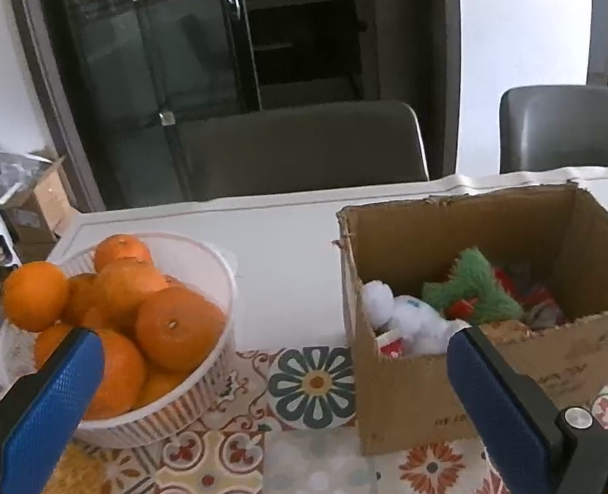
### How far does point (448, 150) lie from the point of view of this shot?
Its depth is about 147.8 cm.

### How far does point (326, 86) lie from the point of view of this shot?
Its depth is about 157.1 cm.

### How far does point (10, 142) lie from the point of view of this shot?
Its depth is about 136.7 cm.

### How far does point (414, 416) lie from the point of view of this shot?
Its depth is about 26.3 cm.

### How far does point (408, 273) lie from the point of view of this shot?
Its depth is about 36.7 cm.

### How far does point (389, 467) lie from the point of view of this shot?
Its depth is about 30.2 cm.

